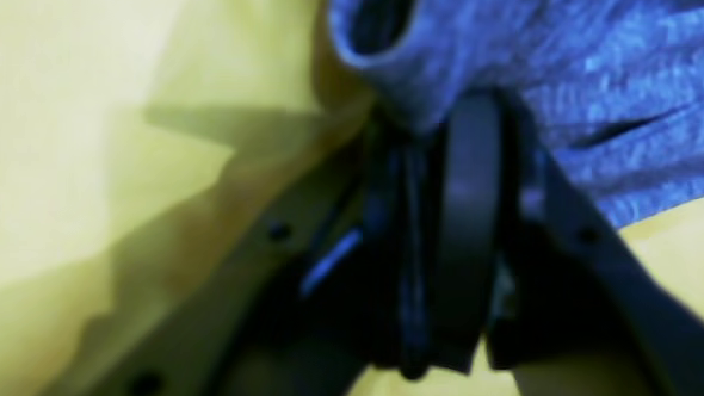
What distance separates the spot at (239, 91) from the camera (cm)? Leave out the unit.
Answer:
10.6
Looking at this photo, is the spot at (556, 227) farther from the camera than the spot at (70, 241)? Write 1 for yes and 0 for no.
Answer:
0
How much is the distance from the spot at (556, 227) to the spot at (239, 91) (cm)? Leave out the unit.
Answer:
5.4
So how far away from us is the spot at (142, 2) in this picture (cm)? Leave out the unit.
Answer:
9.7
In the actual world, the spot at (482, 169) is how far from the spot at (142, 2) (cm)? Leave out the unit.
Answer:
5.4
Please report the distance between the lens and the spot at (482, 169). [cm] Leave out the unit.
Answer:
8.9
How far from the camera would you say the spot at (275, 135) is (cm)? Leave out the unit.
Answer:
11.0
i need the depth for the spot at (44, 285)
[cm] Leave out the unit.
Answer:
10.4
